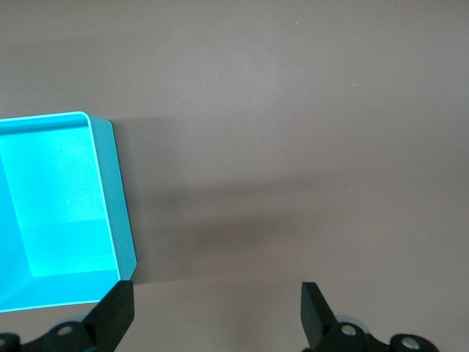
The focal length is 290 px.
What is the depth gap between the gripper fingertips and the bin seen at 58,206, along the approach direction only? The bin seen at 58,206: 32.8 cm.
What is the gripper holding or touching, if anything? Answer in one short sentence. The gripper does not appear to be holding anything between its fingers.
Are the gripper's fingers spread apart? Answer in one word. Yes
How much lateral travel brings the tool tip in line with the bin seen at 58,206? My estimate is 30.2 cm to the left.
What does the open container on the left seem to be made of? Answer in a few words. Smooth plastic
